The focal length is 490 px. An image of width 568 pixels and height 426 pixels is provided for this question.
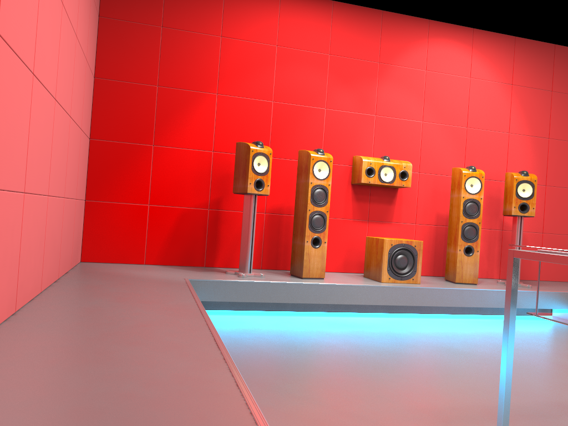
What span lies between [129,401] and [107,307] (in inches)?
46.2

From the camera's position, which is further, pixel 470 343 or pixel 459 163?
pixel 459 163

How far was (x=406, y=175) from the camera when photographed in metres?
4.50

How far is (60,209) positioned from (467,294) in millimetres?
3108

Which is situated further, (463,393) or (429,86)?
(429,86)

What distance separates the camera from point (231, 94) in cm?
429

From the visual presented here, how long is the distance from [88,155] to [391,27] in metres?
3.00

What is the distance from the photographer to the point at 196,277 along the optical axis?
11.6ft

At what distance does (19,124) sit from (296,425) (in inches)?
60.3

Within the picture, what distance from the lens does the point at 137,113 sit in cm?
408

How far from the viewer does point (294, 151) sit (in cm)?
444

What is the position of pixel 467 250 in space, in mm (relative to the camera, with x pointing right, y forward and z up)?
(1647, 4405, -335)

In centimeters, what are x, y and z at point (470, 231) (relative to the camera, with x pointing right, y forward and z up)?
(163, 432, -16)

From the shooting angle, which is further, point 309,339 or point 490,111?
point 490,111

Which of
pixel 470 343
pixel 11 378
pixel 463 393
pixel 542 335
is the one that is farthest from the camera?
pixel 542 335

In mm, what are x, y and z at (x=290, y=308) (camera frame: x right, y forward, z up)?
(54, 3832, -745)

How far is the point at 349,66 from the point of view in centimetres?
457

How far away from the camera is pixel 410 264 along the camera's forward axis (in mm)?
4083

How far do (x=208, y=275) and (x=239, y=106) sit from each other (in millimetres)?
1536

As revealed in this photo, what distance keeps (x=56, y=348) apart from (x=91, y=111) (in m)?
2.82

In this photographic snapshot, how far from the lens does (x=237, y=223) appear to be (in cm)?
431

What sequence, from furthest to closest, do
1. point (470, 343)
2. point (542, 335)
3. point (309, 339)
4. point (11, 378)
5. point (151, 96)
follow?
point (151, 96) > point (542, 335) > point (470, 343) > point (309, 339) > point (11, 378)

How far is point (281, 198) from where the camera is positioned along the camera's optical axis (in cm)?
441
